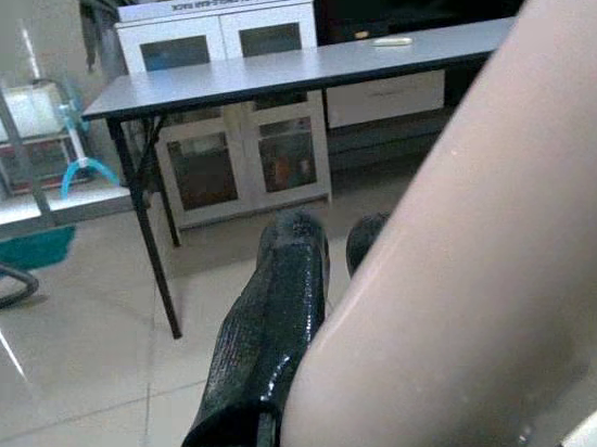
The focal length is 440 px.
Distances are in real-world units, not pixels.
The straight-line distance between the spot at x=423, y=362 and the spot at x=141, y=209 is 1.059 m.
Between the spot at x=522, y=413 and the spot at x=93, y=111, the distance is 1.044 m.
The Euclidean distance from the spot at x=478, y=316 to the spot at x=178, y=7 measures 1.550 m.
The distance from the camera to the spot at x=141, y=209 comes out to 1.045 m.
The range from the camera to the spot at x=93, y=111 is 0.952 m.
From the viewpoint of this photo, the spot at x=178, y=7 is 1.378 m away.
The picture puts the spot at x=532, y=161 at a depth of 0.046 m.
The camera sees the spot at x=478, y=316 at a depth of 0.054 m.
